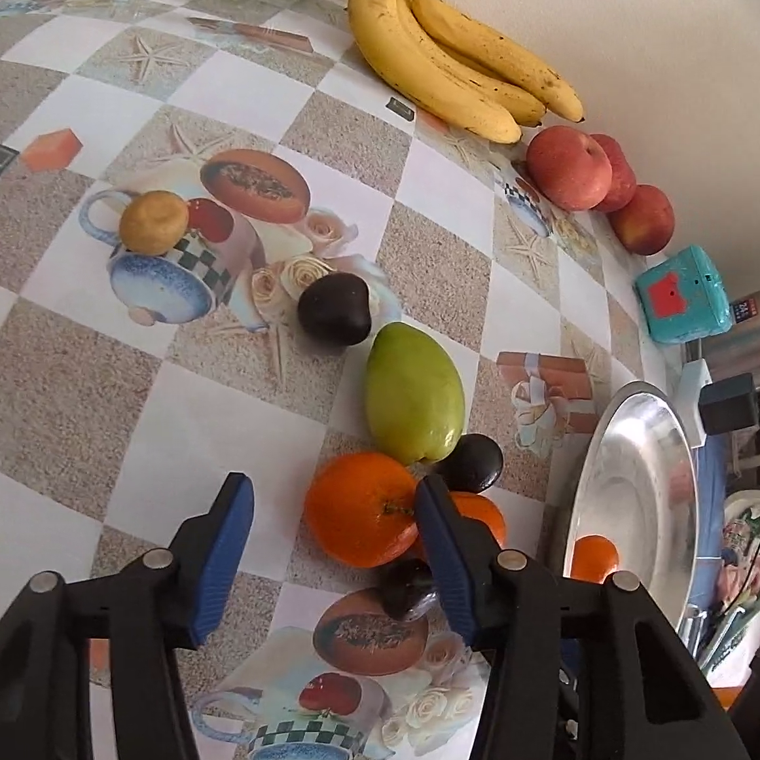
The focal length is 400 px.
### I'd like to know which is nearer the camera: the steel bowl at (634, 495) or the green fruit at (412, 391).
The green fruit is closest.

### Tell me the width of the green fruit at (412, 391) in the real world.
I'd put it at 3.6 centimetres.

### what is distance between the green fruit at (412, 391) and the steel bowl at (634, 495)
That's roughly 24.4 centimetres.

